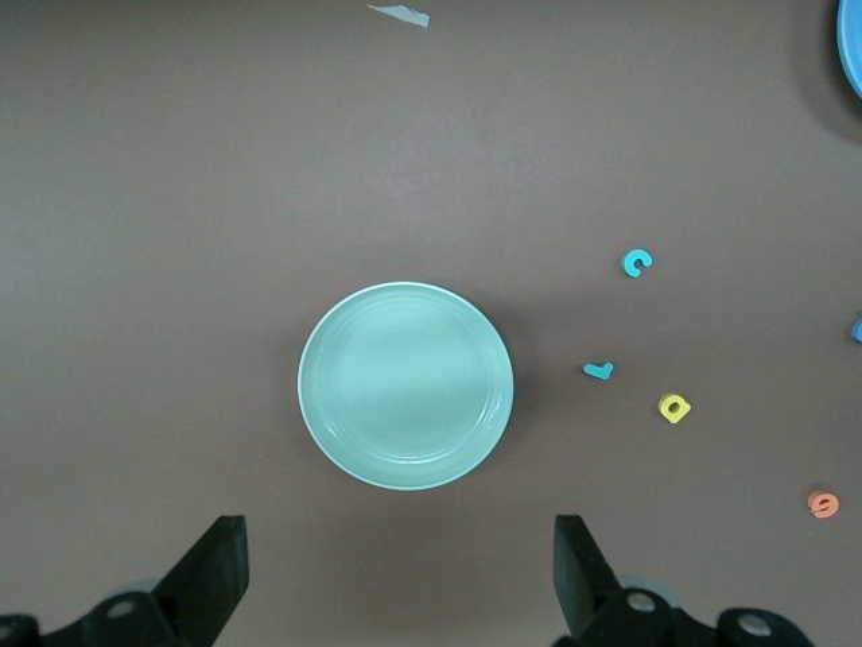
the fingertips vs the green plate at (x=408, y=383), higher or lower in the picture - lower
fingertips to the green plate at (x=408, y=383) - 336 mm
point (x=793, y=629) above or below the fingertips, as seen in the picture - below
